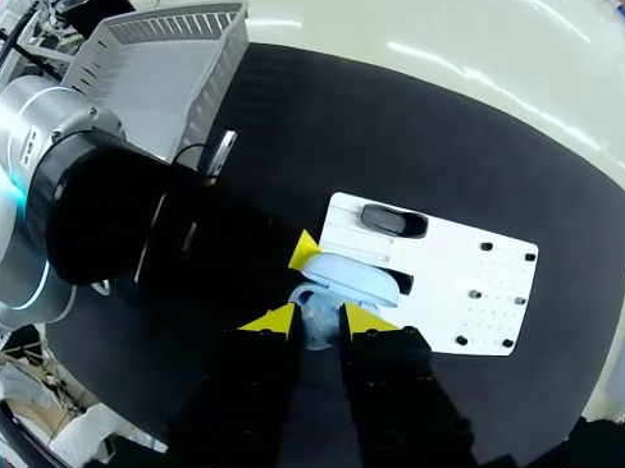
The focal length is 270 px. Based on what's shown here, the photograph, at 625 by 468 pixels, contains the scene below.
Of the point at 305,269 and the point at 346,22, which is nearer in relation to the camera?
the point at 305,269

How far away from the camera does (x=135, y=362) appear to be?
310 millimetres

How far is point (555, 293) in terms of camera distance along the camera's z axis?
28.0cm

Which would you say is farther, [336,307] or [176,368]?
[176,368]

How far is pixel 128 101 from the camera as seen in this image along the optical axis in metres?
0.33

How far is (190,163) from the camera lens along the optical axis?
294mm

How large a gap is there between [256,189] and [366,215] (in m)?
0.13

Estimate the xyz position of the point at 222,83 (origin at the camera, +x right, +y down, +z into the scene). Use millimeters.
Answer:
(-119, -190, 296)

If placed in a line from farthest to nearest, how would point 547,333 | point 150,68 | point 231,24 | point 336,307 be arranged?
1. point 150,68
2. point 547,333
3. point 231,24
4. point 336,307

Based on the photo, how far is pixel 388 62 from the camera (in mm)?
309

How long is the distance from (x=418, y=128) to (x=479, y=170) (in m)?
0.10

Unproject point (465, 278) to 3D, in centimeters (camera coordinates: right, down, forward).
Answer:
(18.1, 5.7, 28.4)

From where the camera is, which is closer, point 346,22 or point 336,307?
point 336,307

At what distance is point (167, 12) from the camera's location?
259 millimetres

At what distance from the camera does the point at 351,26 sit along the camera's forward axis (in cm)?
31.4

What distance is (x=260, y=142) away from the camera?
0.31 meters

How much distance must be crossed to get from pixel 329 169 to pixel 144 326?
0.33 meters

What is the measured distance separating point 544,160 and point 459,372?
336mm

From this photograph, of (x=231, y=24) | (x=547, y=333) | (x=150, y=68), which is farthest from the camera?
(x=150, y=68)

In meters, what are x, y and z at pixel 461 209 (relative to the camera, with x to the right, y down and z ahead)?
(0.181, -0.028, 0.294)

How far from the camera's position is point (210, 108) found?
0.30m

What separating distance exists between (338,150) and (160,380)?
1.321 ft

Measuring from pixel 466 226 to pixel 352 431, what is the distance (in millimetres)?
306
